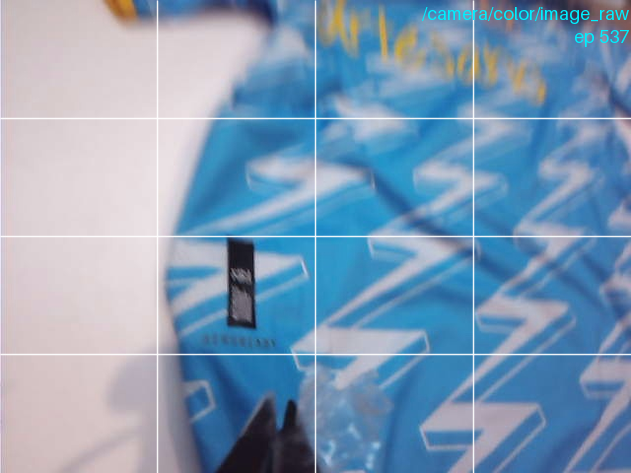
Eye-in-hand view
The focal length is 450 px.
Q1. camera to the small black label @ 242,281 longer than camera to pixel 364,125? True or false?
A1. False

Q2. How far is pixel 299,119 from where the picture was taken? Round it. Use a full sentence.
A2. The depth of pixel 299,119 is 0.31 meters.

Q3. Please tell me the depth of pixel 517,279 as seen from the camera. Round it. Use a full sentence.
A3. Pixel 517,279 lies at roughly 0.33 meters from the camera.

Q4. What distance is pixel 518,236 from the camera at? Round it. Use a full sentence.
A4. Pixel 518,236 is at a depth of 0.36 meters.

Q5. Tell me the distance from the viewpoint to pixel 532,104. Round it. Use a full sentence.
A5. The distance from the camera to pixel 532,104 comes out to 0.45 meters.

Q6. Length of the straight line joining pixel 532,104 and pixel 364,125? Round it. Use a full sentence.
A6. As the crow flies, pixel 532,104 to pixel 364,125 is 0.22 meters.

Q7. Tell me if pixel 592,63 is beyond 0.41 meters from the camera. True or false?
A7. True

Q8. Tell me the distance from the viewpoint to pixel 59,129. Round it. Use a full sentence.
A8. By my estimate, pixel 59,129 is 0.25 meters from the camera.

